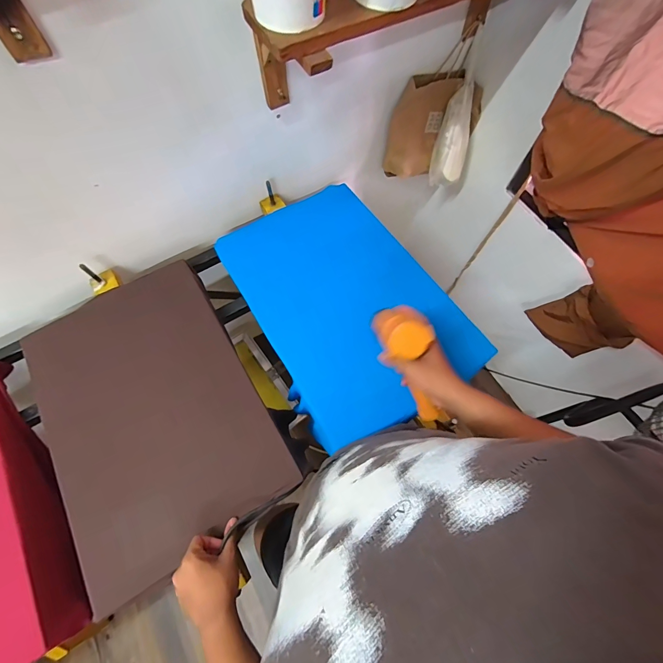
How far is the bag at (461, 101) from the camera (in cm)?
95.0
